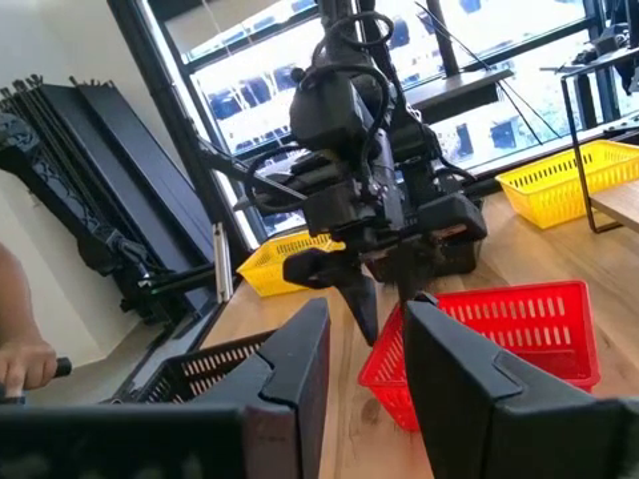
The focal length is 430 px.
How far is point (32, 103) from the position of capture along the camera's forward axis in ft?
7.145

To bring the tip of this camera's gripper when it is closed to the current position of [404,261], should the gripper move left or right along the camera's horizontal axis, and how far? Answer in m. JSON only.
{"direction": "right", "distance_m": 0.060}

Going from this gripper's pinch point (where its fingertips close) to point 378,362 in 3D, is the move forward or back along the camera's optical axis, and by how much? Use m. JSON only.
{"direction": "forward", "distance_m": 0.223}

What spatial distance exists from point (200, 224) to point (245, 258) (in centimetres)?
185.8

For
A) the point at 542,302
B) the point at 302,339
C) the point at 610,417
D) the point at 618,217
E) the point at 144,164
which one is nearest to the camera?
the point at 610,417

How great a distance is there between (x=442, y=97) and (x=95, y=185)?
6.064 ft

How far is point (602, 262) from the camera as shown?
429mm

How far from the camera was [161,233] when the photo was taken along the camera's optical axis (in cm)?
235.0

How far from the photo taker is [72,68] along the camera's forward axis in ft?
8.787

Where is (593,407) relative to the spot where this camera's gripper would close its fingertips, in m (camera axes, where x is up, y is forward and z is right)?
(0.002, -0.066, 0.015)

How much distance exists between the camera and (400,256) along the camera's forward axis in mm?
372

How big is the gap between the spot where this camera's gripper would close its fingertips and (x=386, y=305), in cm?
40.8

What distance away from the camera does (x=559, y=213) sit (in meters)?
0.530

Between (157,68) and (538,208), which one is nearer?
(538,208)

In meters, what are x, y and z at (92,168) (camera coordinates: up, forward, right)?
(0.359, 2.197, -1.144)

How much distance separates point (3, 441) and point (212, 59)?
3.644 meters

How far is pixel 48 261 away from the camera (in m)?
2.573

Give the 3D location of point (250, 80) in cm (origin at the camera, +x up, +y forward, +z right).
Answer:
(120.8, 330.6, -52.0)

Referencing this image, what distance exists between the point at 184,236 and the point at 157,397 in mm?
2127

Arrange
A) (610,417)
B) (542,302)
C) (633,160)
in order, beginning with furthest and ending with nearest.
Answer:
(633,160), (542,302), (610,417)

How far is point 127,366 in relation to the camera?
2.690 meters

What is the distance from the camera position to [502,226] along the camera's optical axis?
59.1 centimetres

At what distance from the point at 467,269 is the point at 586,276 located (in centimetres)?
12.6

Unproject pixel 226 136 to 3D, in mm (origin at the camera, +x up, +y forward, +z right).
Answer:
(814, 3443, -730)

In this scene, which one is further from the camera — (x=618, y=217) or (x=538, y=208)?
(x=538, y=208)

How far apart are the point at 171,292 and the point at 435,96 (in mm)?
793
